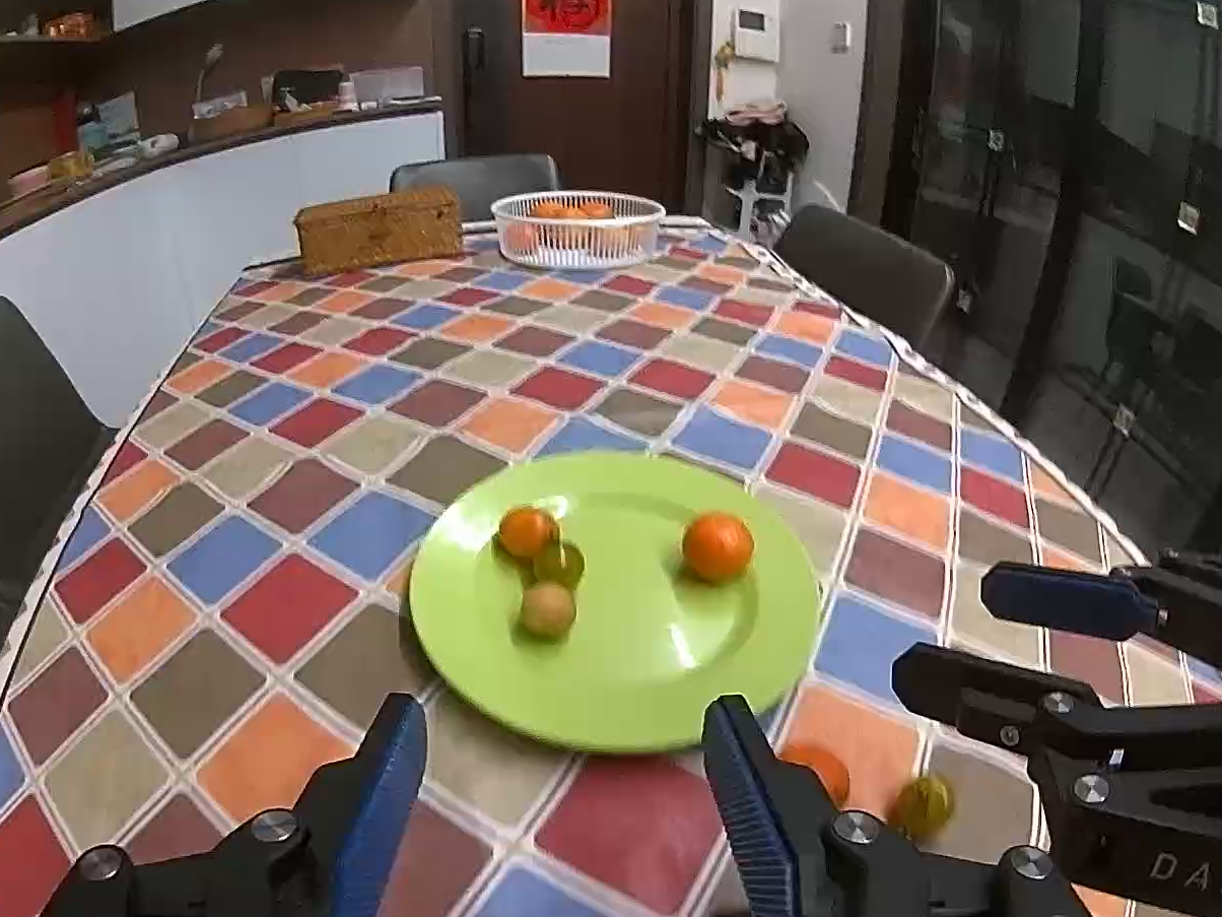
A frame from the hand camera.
Q: Ignore everything else; how wide is the green plate at (659, 640)? Measure in centimeters.
A: 21 centimeters
Q: Along the viewing direction, how far away is the small orange tomato at (529, 530)? Measure in centimeters.
A: 34 centimeters
Q: Given the wicker box at (416, 222) and the green plate at (659, 640), return the one farther from the camera.
A: the wicker box
Q: How far is the green plate at (659, 640) from the small orange tomato at (529, 530)? Measure in centimeters.
A: 9 centimeters
